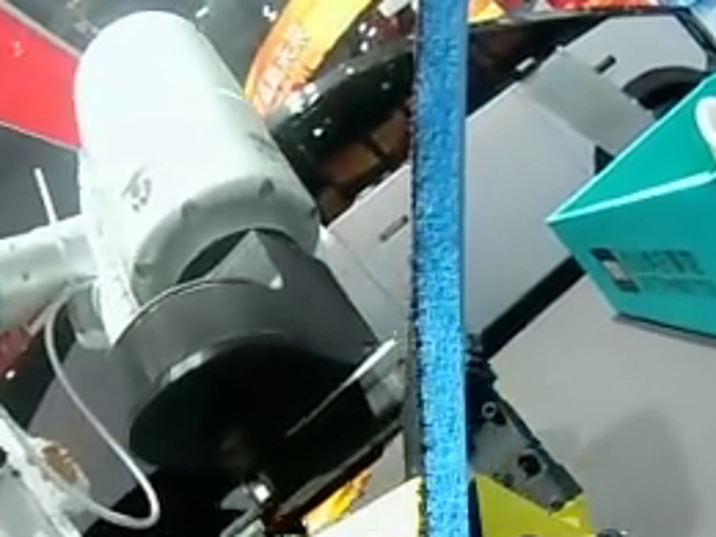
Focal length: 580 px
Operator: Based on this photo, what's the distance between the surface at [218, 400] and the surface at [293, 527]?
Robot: 8.7 cm
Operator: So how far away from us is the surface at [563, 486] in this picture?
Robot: 16.7 cm
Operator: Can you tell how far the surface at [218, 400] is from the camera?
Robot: 17.3 cm
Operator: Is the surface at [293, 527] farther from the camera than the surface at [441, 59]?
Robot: yes
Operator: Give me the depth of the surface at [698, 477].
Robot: 29.2 cm
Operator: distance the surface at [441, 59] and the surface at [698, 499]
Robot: 31.4 cm
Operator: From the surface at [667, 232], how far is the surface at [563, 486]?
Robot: 27.0 cm
